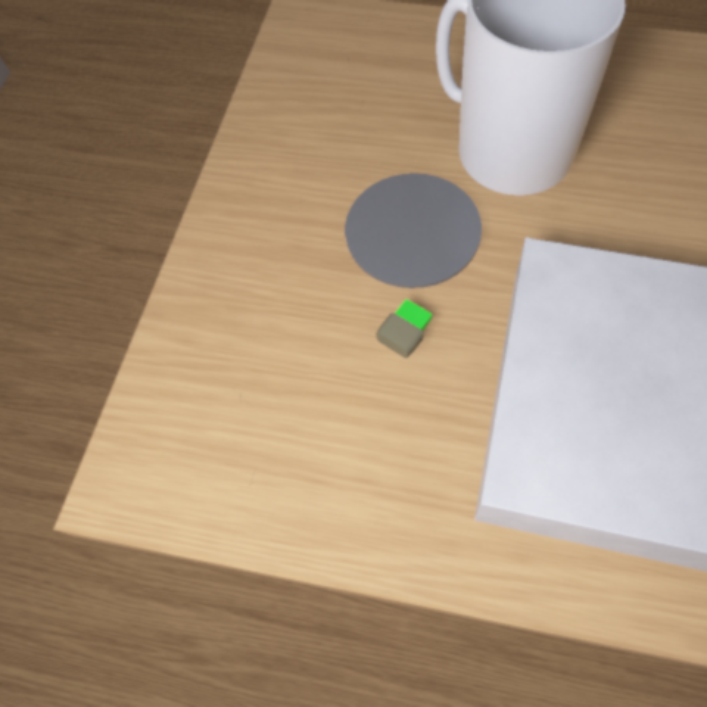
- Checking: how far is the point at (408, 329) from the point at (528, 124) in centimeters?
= 15.7
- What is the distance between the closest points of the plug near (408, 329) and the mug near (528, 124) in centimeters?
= 12.3
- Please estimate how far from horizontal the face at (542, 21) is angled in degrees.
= 89
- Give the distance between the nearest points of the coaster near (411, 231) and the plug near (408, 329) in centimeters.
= 1.7
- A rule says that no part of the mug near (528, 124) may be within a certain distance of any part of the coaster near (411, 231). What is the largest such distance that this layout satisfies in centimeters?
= 1.6
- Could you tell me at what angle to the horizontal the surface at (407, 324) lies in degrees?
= 7
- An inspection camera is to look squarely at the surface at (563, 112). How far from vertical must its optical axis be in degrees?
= 89
